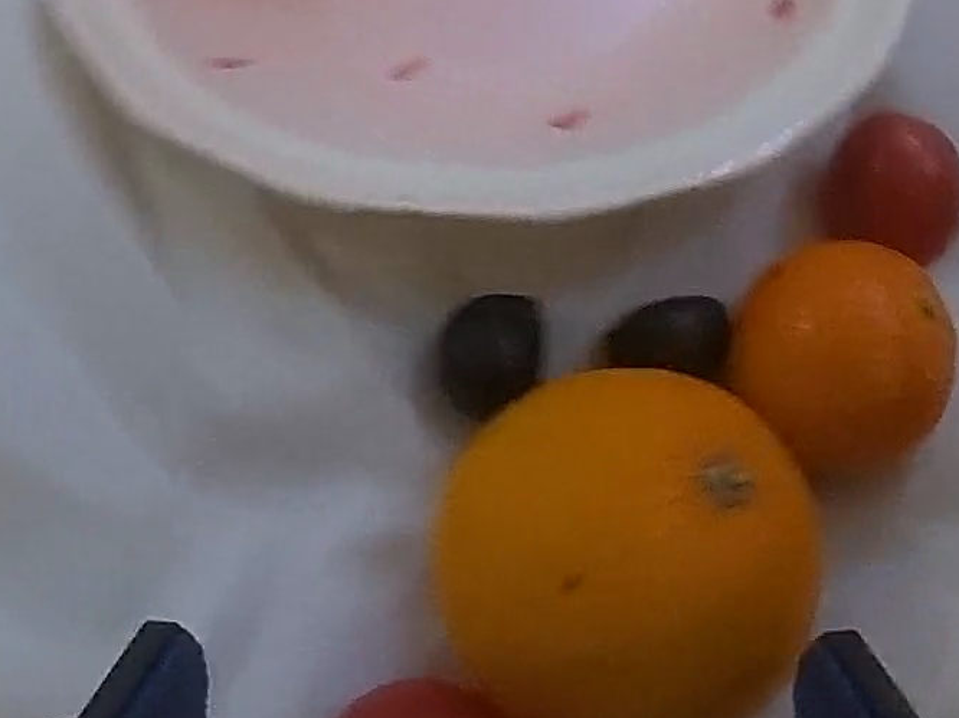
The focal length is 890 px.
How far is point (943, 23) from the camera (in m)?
0.180
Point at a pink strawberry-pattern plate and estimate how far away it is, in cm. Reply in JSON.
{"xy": [504, 22], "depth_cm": 18.4}
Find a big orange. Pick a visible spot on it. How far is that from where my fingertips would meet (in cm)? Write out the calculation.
Where the fingertips would meet: at (496, 635), depth: about 13.1 cm
Big orange: at (624, 528), depth: about 12.0 cm
Forward = object depth - fingertip depth = 12.0 - 13.1 = -1.1 cm
Right of the fingertips: about 1.8 cm
Down from the fingertips: about -1.8 cm
Straight-line distance = sqrt(forward^2 + right^2 + down^2) = sqrt((-1.1)^2 + 1.8^2 + (-1.8)^2) = 2.8 cm
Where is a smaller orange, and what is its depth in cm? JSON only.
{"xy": [848, 334], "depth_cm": 14.0}
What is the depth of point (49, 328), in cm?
15.6
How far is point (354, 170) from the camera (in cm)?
15.3
